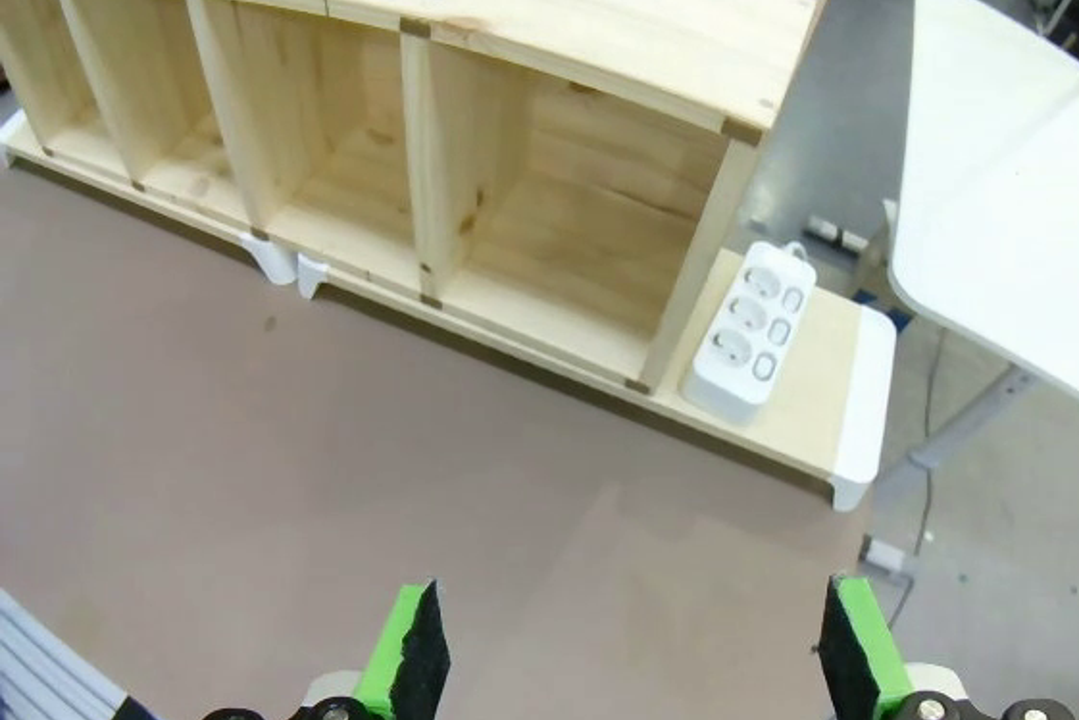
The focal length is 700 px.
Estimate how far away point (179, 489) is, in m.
0.52
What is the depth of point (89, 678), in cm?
52.6
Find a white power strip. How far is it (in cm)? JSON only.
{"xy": [737, 362], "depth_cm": 56.3}
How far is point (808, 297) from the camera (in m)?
0.66
